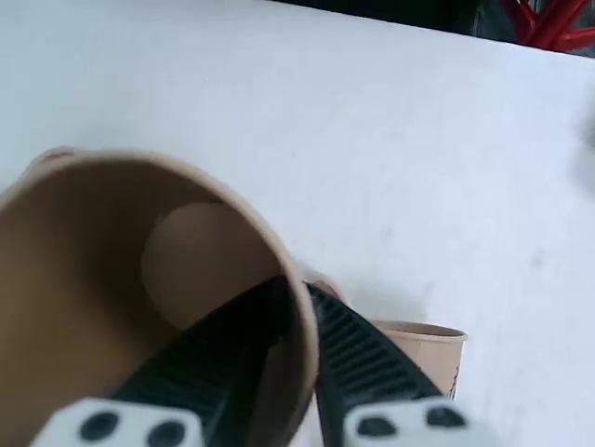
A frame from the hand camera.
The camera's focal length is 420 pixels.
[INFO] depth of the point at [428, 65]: 0.373 m
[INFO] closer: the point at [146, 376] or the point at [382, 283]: the point at [146, 376]
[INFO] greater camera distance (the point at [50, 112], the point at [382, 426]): the point at [50, 112]
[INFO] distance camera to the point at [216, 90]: 0.367 m
